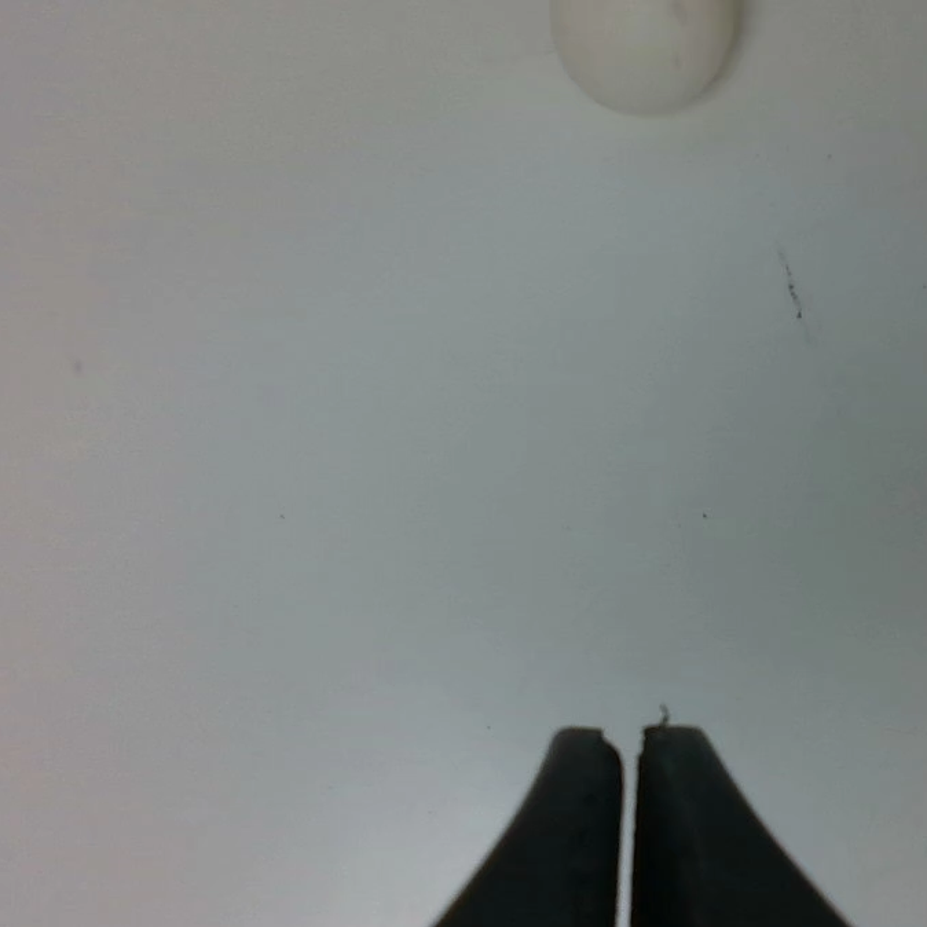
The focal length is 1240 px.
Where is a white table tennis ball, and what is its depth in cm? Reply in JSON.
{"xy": [638, 46], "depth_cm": 26.5}
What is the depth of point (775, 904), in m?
0.084
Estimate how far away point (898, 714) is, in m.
0.272
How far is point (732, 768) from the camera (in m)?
0.273
